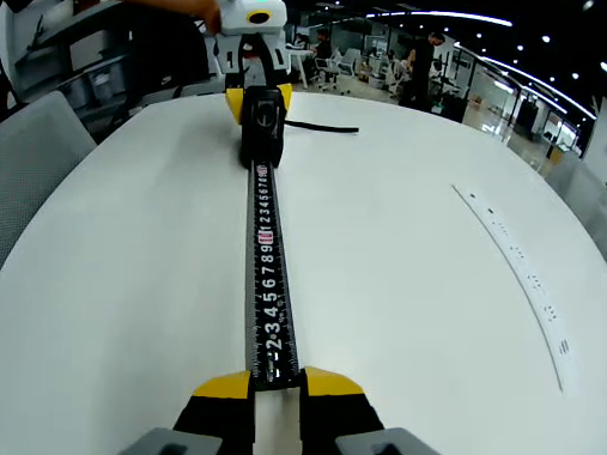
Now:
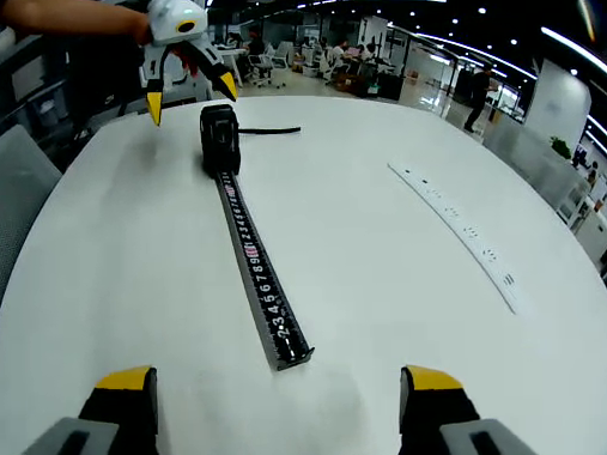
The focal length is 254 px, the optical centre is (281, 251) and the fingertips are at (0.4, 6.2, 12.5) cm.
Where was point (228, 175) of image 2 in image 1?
[265, 164]
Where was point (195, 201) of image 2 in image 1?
[223, 191]
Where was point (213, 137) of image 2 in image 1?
[253, 118]
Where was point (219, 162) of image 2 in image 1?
[259, 150]
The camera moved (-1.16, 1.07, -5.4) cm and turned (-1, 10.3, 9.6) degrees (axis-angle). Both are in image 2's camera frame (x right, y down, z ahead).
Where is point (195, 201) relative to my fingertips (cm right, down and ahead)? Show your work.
In image 1: (223, 191)
Lens distortion: small
With the camera's turn undone = (223, 191) rotated by (1, -10.3, -9.6) degrees = (162, 198)
Shift in x = 162 - 195 = -33 px
Pixels from centre = 162 - 281 = -119 px
Depth = (focal length * move right - pixels from centre * move ahead) / shift = (254 * (-1.16) - (-119) * (-5.4)) / (-33) = (-294.64 - 642.6) / (-33) = -937.24 / (-33) = 28.4 cm
Right of the camera ~ -10.1 cm
Down from the camera ~ -5.9 cm
From the fingertips = (right, down, depth) - fingertips = (-10.1, -5.9, 28.4) - (0.4, 6.2, 12.5) = (-10.5, -12.1, 15.9) cm
Between the fingers? no
